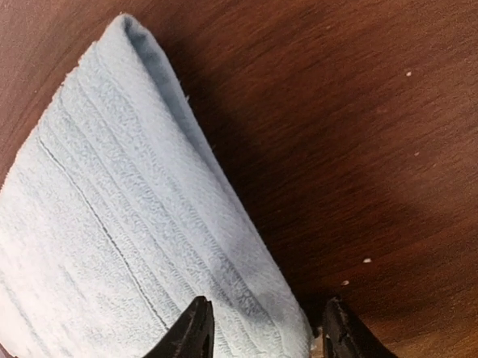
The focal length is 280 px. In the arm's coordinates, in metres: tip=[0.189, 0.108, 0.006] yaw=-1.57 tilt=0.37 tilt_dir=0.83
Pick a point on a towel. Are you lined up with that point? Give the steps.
Towel: pixel (124, 221)
Where the gripper would land: (267, 309)
Offset right in the picture ≈ -0.059 m
Offset up in the picture ≈ 0.030 m
Picture right, in the arm's axes = (cos(yaw), sin(yaw)) = (cos(-1.57), sin(-1.57)) = (0.001, -1.000)
Picture up, in the arm's axes = (-sin(yaw), cos(yaw)) = (1.000, 0.001)
Move = offset right × picture right + offset up × picture up = -0.059 × (0.001, -1.000) + 0.030 × (1.000, 0.001) = (0.030, 0.059) m
Goal = tip + move = (0.189, 0.108) + (0.030, 0.059) = (0.219, 0.167) m
Length of the move = √(0.030² + 0.059²) = 0.066 m
Lined up (within 0.02 m)? 0.066 ≥ 0.02, so no
